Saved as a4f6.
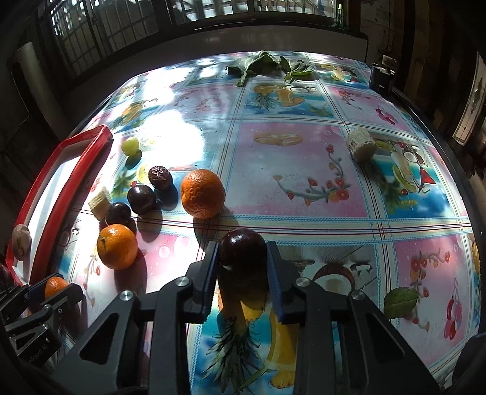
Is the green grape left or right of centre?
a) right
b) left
b
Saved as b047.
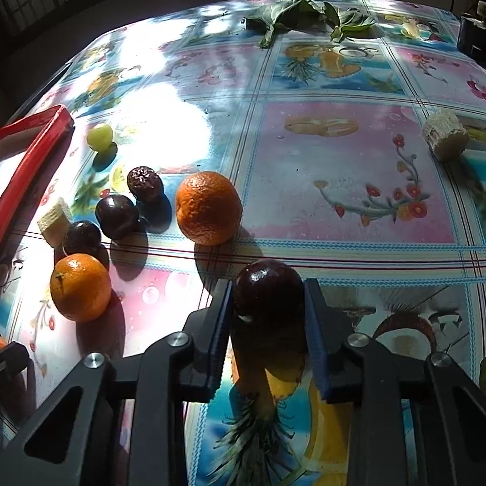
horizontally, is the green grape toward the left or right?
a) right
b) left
b
